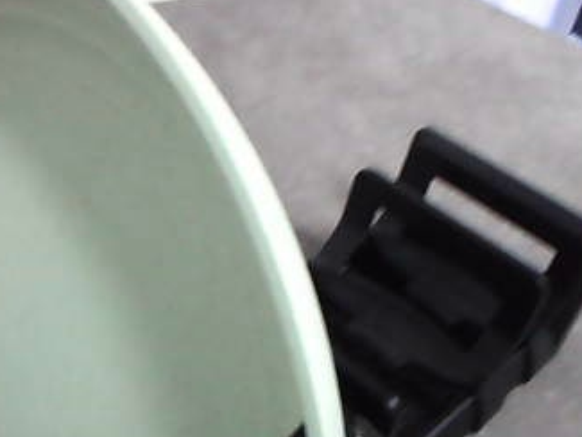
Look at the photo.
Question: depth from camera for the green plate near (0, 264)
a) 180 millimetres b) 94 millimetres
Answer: a) 180 millimetres

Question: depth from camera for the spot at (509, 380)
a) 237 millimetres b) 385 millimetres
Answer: b) 385 millimetres

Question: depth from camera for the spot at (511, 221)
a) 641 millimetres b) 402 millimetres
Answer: b) 402 millimetres

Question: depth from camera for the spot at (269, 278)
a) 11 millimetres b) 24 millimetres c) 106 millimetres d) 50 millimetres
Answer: c) 106 millimetres

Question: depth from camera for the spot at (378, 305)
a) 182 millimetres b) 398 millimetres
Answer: b) 398 millimetres

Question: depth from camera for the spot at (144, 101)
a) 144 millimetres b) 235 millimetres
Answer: a) 144 millimetres

